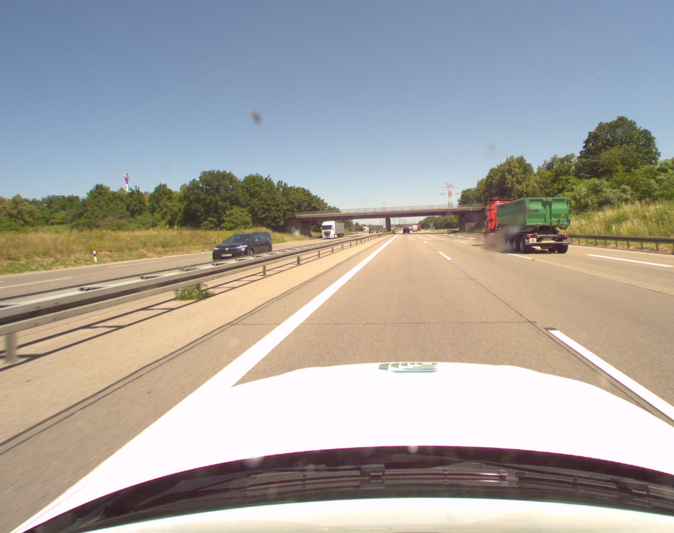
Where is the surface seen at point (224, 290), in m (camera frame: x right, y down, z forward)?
(-2.79, 0.56, 10.32)

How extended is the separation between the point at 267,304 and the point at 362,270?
5.82 meters

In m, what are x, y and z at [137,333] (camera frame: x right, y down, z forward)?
(-2.94, 0.96, 6.40)

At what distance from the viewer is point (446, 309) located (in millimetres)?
6575

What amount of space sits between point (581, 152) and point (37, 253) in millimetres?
80584

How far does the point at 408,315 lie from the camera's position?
6.36 meters

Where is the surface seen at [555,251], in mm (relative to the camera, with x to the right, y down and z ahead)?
(13015, -774, 19764)

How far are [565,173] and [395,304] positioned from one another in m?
75.2

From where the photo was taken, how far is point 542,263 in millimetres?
13609

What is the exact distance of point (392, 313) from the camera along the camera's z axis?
21.5ft

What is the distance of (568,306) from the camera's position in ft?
20.9

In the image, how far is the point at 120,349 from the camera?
556 cm

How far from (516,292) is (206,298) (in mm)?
7161

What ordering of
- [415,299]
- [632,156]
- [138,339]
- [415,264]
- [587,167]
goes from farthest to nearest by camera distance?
[587,167]
[632,156]
[415,264]
[415,299]
[138,339]

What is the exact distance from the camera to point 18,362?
5.38 m

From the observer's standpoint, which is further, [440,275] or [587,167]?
[587,167]

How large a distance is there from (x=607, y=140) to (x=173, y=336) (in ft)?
261

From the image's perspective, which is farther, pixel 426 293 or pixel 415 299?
pixel 426 293

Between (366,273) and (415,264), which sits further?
(415,264)

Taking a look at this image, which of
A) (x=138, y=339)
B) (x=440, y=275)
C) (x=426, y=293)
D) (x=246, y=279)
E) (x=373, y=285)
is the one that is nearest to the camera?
(x=138, y=339)

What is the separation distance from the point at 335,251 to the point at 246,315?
1890 cm

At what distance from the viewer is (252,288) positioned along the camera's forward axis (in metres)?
10.4

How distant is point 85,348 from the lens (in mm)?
5714
